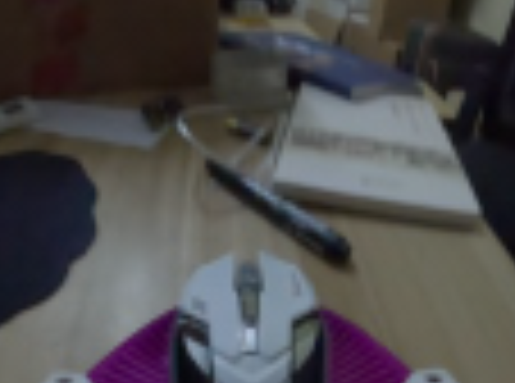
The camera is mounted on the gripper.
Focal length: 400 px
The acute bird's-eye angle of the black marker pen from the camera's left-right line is 47 deg.
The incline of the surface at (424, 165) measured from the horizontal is 1 deg.
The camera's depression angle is 35 deg.
